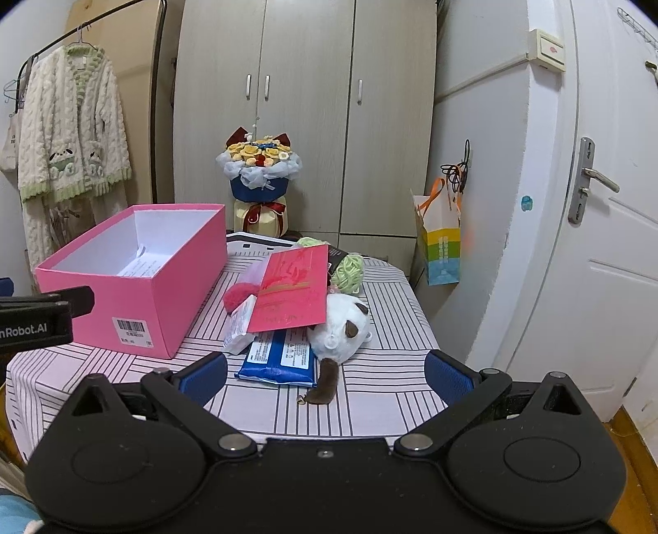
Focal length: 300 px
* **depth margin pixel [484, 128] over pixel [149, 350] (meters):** 0.398
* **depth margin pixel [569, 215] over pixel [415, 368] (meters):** 0.203
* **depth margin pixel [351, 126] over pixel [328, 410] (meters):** 0.784
